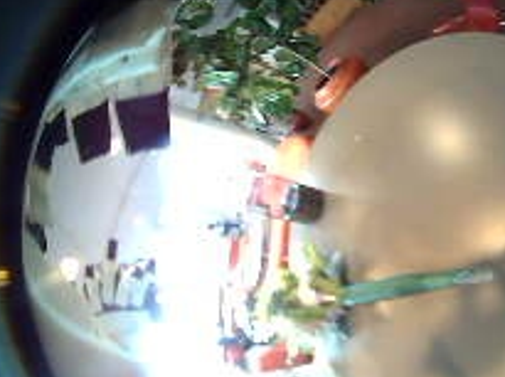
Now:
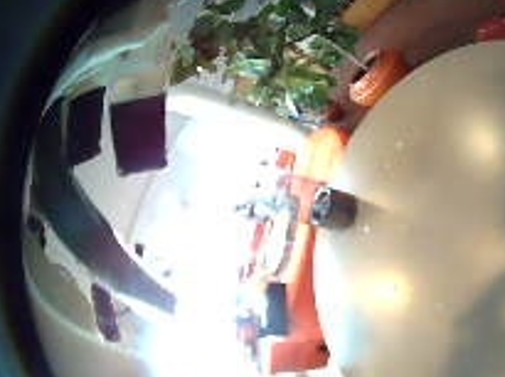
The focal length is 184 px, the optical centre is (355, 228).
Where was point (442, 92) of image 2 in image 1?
[392, 87]
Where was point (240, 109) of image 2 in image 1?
[208, 124]
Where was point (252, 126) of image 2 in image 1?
[220, 140]
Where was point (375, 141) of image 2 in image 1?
[337, 138]
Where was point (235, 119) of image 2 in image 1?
[203, 134]
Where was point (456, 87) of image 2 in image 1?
[405, 81]
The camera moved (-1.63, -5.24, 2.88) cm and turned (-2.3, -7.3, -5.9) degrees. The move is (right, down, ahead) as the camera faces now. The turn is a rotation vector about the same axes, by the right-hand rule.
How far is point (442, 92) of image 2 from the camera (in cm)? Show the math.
Same point in image 1: (392, 87)
Lens distortion: too large to triangulate
Estimated depth ≈ 34.3 cm
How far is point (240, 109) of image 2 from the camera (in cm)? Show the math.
Same point in image 1: (208, 124)
Lens distortion: too large to triangulate
Estimated depth ≈ 225.4 cm
